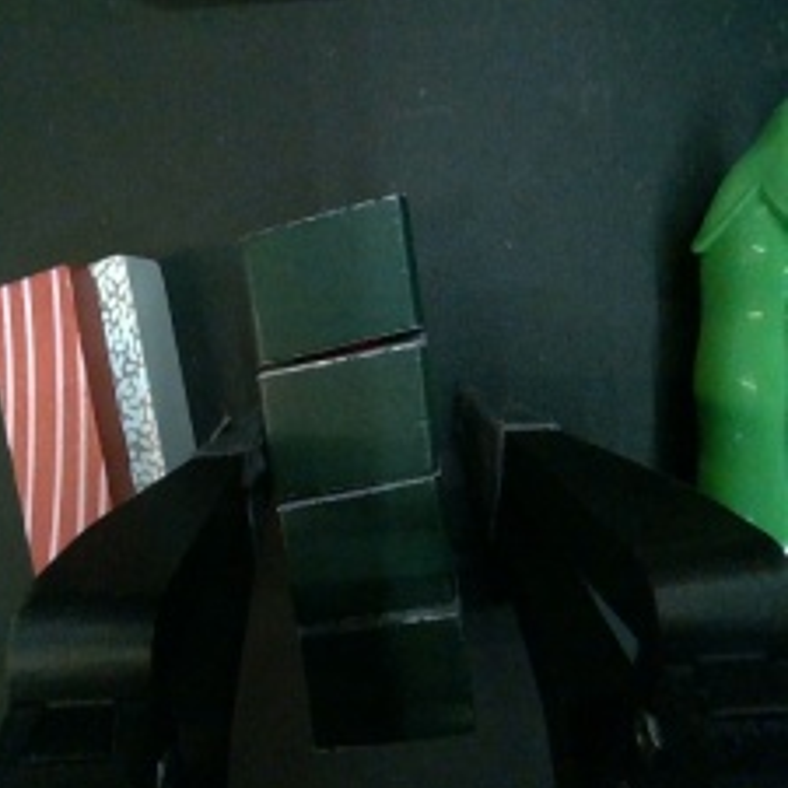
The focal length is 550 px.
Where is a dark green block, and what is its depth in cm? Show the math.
Pixel: (348, 408)
Opposite edges: (267, 439), (425, 407)
Apparent span = sqrt((425 - 267)**2 + (439 - 407)**2) = 161 px
True span ~ 3.6 cm
Distance = focal length * true span / apparent span = 550 * 3.6 / 161 = 12.3 cm
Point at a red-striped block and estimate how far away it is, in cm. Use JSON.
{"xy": [68, 408], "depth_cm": 13.8}
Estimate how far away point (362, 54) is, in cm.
15.9
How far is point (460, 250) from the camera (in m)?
0.157
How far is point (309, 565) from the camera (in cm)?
12.7
